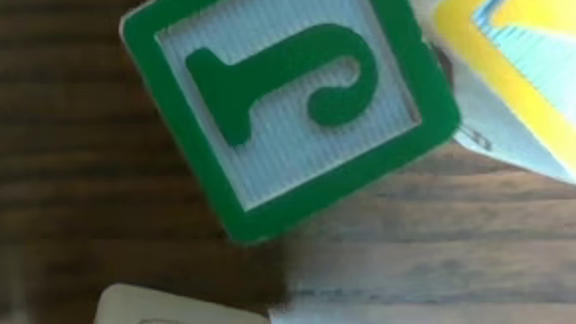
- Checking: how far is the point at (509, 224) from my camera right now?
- 117 mm.
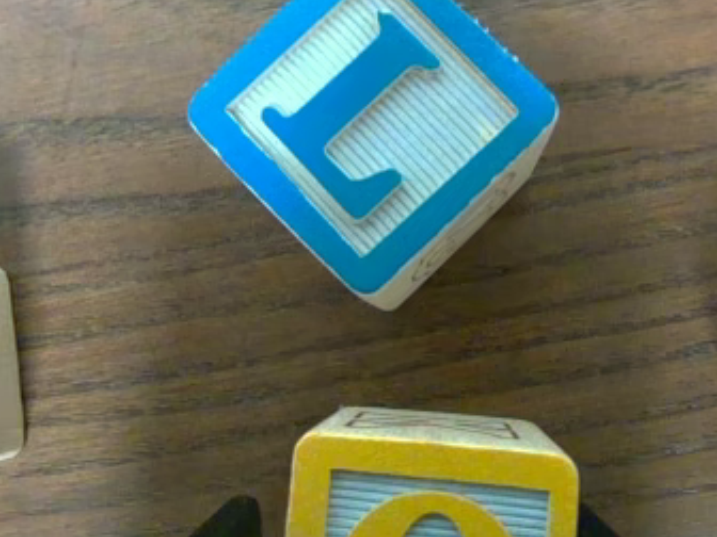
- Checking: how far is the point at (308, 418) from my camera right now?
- 102 mm.
